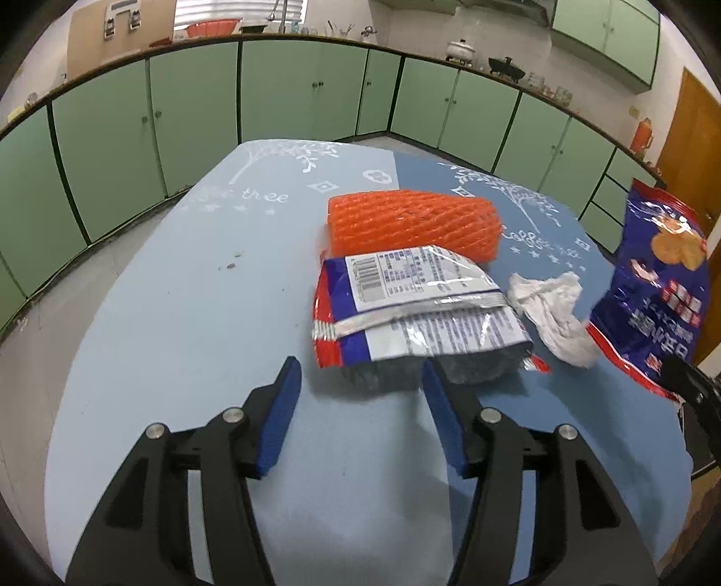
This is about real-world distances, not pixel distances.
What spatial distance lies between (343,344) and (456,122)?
7.076 ft

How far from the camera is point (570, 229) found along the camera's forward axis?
1.048ft

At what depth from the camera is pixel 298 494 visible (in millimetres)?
95

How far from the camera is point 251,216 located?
0.216 meters

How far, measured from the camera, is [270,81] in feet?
3.329

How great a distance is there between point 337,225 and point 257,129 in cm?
139.5

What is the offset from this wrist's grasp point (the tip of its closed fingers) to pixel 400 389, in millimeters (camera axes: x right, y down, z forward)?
(20, 13, 6)

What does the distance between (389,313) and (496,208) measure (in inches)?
10.06

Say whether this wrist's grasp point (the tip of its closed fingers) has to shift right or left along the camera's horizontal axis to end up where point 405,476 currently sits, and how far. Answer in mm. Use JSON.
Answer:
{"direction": "right", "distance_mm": 20}

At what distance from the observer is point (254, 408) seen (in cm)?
8.1

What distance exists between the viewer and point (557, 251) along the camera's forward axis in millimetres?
264

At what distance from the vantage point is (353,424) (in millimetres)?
121

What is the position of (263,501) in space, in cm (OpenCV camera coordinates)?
(-4.3, 8.9, 9.0)

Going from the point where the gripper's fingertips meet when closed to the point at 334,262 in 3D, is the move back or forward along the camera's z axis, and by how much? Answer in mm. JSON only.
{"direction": "forward", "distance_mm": 21}

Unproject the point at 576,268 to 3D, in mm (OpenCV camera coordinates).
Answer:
(250, -32, 253)

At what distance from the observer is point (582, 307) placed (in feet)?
0.679

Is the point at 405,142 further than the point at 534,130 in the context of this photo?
Yes

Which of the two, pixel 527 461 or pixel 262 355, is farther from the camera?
pixel 262 355

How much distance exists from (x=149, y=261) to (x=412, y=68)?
230.5cm

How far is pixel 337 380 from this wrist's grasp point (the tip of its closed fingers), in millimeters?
16

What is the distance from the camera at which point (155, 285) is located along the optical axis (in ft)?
0.510

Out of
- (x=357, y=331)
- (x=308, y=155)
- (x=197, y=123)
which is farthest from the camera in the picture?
(x=197, y=123)

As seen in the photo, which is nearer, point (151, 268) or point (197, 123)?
point (151, 268)

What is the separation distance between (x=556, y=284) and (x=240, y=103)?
56.07 inches

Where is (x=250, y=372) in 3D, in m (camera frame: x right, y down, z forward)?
(-0.058, 0.039, 0.131)

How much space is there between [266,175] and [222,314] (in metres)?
0.188

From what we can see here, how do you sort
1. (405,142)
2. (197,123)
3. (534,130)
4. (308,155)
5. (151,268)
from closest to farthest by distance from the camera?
(151,268), (308,155), (197,123), (534,130), (405,142)
